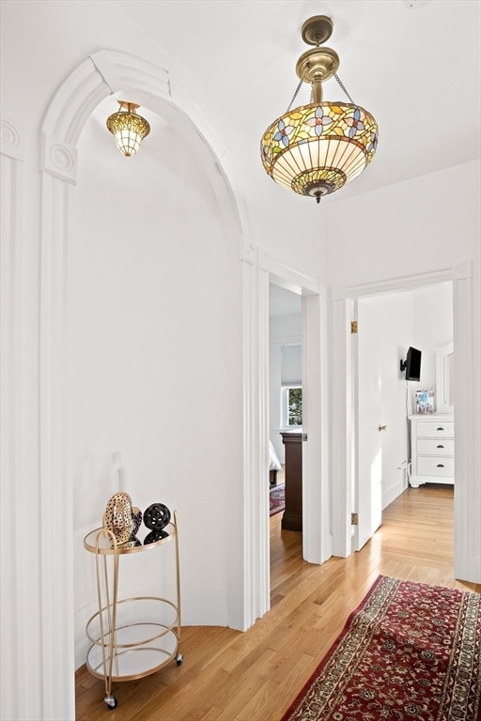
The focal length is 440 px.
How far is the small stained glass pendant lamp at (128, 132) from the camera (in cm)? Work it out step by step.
Edges: (118, 101), (141, 143)
Physical size ≈ 23.6 cm
Apparent size = √((141 − 118)² + (143 − 101)²) = 48 px
Depth = focal length × physical size ÷ apparent size = 440 × 23.6 ÷ 48 = 216.3 cm
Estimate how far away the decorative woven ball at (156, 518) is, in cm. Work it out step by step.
Edges: (142, 517), (171, 517)
Physical size ≈ 13.0 cm
Apparent size = 171 − 142 = 29 px
Depth = focal length × physical size ÷ apparent size = 440 × 13.0 ÷ 29 = 197.2 cm
